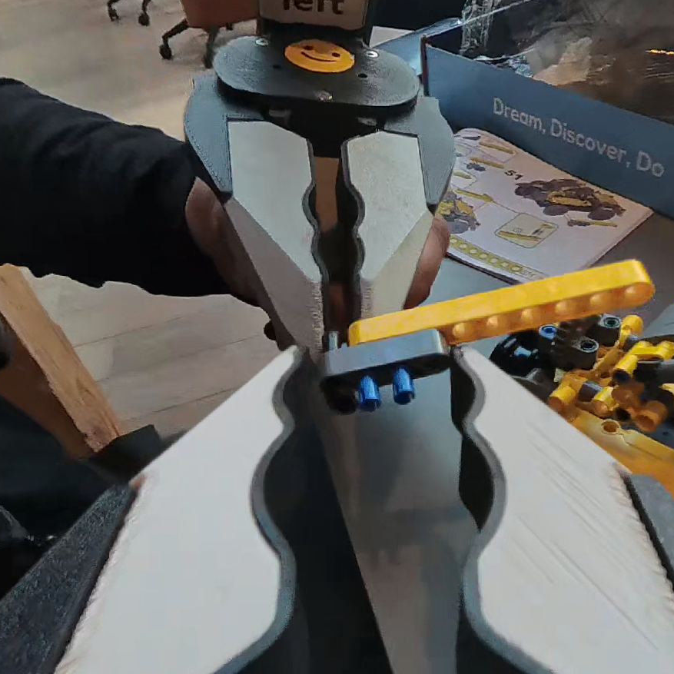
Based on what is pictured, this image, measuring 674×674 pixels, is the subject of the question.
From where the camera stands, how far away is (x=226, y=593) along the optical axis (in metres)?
0.07

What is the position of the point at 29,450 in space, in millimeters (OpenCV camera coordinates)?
(-142, 56, 297)

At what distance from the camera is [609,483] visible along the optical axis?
0.292 feet

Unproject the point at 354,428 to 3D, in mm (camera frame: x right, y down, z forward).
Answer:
(10, 46, 295)

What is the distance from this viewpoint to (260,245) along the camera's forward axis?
0.18 metres

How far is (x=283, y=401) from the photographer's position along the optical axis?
11.5 centimetres

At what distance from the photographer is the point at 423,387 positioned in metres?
0.31

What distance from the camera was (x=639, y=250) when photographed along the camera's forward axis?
0.36 metres

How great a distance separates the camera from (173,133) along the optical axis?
8.387 feet

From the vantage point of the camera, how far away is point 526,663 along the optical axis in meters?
0.06

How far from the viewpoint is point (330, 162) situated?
0.799 ft
